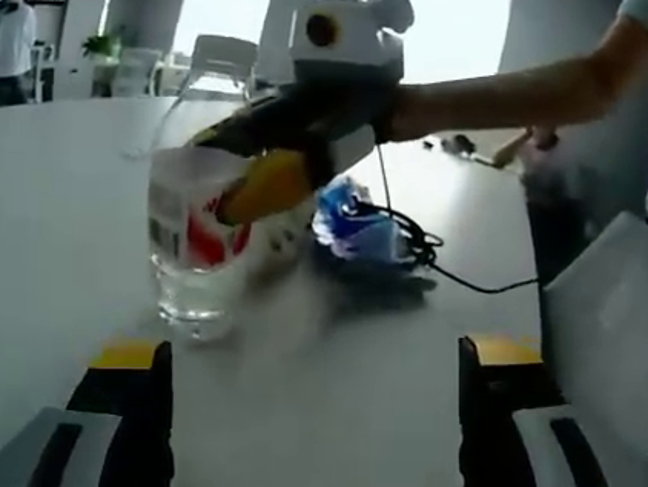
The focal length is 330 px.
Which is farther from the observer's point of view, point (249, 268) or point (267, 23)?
point (267, 23)

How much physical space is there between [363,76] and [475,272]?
0.929 ft

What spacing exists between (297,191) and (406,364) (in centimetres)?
15.1

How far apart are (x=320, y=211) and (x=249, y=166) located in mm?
211

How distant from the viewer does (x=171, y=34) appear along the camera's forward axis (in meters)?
3.37

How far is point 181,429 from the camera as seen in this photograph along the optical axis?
13.6cm

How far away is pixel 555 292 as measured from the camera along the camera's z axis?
0.33 meters

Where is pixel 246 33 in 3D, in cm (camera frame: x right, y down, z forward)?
(-82.2, -224.9, 288.5)

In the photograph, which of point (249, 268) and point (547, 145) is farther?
point (547, 145)

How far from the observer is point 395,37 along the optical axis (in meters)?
0.19

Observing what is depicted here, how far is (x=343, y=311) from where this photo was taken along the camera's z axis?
0.26m

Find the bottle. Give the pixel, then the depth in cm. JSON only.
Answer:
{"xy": [197, 232], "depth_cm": 14.9}

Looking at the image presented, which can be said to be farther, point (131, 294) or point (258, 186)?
point (131, 294)

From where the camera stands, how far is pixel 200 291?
17.7 cm

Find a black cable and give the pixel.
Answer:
(432,258)

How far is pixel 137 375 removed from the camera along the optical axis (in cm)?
7.7

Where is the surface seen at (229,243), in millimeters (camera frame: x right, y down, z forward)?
(-48, 1, 163)

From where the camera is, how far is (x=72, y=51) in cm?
320.3

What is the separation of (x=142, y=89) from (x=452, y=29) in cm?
288.1
